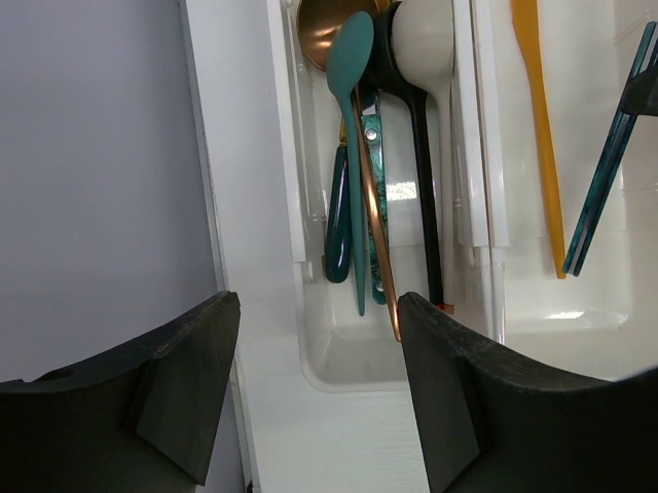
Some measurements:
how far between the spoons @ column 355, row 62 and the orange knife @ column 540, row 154 Approximately 0.121m.
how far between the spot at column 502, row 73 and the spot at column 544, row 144 Approximately 0.049m.
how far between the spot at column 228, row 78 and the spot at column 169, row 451 Approximately 0.243m.
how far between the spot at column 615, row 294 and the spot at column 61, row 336 Approximately 0.297m.
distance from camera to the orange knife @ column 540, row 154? Approximately 0.235m.
